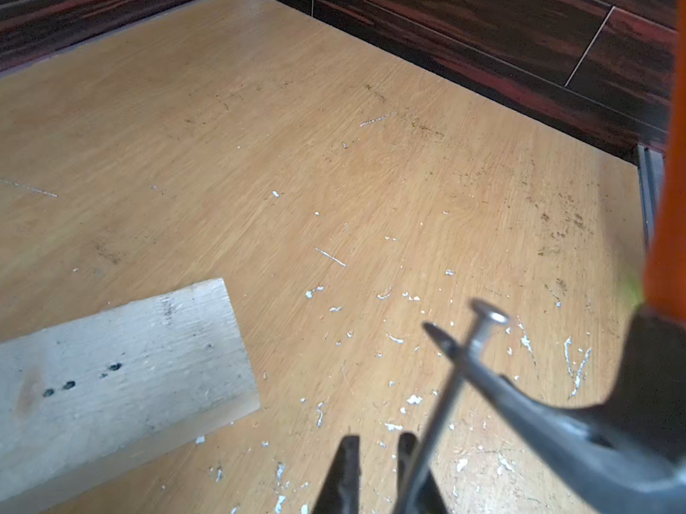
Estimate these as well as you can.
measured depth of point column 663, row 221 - 6.3 cm
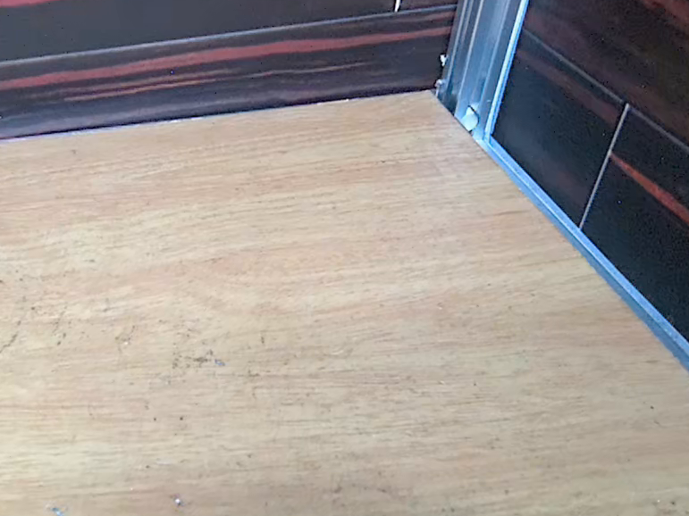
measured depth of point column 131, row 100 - 42.6 cm
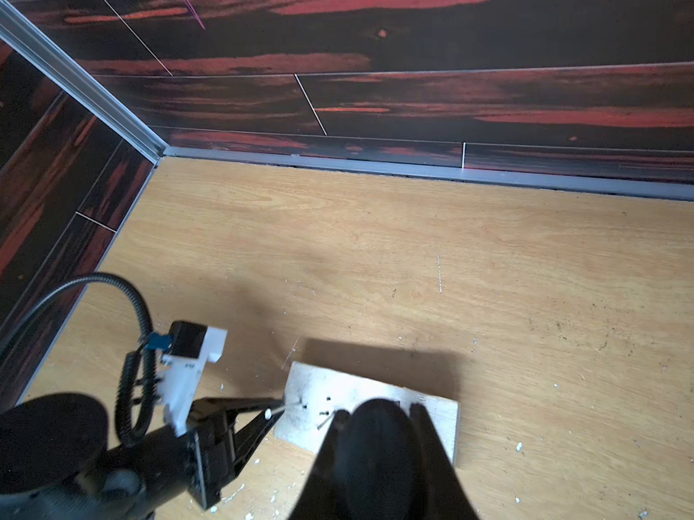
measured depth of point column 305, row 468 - 35.9 cm
